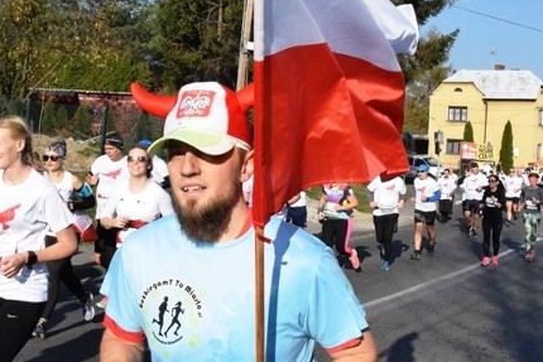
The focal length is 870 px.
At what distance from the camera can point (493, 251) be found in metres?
16.4

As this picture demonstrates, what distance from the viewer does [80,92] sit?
42.2 m

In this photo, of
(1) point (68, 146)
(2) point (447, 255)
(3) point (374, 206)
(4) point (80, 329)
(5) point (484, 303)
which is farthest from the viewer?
(1) point (68, 146)

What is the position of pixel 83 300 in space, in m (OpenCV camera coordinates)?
(-1.92, 1.22, 9.12)

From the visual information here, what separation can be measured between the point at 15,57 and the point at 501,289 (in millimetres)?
18571

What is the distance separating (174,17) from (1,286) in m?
39.6

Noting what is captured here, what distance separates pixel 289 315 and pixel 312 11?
3.40 ft

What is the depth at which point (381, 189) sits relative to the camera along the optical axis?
1501 cm

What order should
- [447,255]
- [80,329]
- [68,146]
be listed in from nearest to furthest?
[80,329]
[447,255]
[68,146]

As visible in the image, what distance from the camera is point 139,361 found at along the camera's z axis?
2.77 metres

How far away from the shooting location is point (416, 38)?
145 inches

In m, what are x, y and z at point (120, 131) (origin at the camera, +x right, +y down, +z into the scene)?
(-4.07, -1.34, 23.70)

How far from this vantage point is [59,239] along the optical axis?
16.9 feet

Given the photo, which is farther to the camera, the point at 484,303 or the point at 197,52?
the point at 197,52

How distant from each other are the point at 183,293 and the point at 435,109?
7700 centimetres

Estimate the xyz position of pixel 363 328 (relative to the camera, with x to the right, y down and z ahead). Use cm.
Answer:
(27, 43, 255)

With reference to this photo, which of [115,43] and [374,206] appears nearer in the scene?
[374,206]

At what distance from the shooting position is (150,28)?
7030cm

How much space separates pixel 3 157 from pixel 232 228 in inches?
114

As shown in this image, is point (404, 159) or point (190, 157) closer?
point (190, 157)

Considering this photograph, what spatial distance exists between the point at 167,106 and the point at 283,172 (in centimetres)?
53

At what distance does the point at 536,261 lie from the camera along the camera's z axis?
1720 cm

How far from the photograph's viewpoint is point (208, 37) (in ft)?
140
